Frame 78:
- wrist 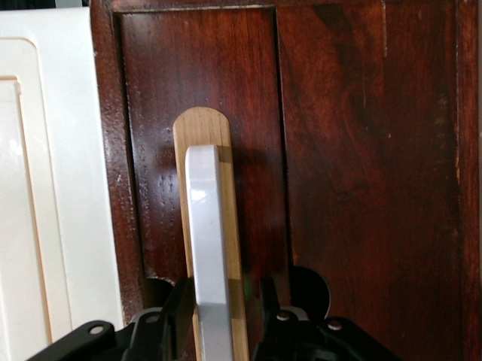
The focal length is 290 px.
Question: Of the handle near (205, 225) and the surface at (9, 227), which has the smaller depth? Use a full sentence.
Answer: Of the handle near (205, 225) and the surface at (9, 227), the shallower in depth is the handle near (205, 225).

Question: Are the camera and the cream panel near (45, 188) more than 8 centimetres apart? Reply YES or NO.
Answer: YES

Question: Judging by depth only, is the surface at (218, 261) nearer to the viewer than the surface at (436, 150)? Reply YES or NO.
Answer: YES

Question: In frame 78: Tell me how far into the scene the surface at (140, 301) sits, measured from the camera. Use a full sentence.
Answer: The surface at (140, 301) has a depth from the camera of 15.9 centimetres.

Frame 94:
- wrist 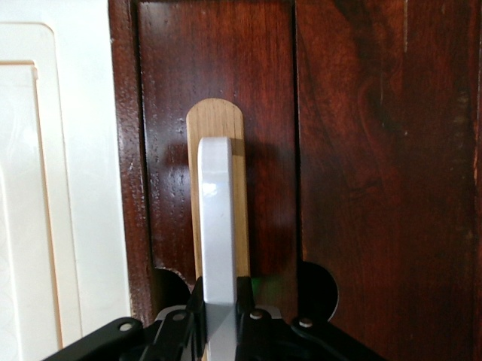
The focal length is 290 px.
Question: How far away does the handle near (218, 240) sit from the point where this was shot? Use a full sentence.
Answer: The range from the camera to the handle near (218, 240) is 12.5 centimetres.

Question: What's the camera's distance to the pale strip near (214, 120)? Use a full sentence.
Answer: The picture puts the pale strip near (214, 120) at a depth of 14.6 centimetres.

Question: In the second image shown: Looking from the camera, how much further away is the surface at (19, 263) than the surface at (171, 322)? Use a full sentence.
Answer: The surface at (19, 263) is farther from the camera than the surface at (171, 322) by 4.8 centimetres.

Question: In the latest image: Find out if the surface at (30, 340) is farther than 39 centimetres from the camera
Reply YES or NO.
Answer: NO

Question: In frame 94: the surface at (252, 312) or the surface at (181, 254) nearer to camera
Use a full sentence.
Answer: Comparing the surface at (252, 312) and the surface at (181, 254), the smaller distance from the camera belongs to the surface at (252, 312).

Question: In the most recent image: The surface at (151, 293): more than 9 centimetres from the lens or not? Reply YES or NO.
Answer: YES

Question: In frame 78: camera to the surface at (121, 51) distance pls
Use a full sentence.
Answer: Seen from the camera, the surface at (121, 51) lies at a depth of 14.6 centimetres.

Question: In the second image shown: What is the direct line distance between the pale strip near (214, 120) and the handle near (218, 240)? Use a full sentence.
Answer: The pale strip near (214, 120) and the handle near (218, 240) sit about 6.0 centimetres from each other.

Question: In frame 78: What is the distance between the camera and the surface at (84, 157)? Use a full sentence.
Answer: The camera's distance to the surface at (84, 157) comes out to 15.2 centimetres.

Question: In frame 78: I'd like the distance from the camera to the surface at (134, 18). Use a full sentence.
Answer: The z-distance from the camera to the surface at (134, 18) is 14.4 centimetres.

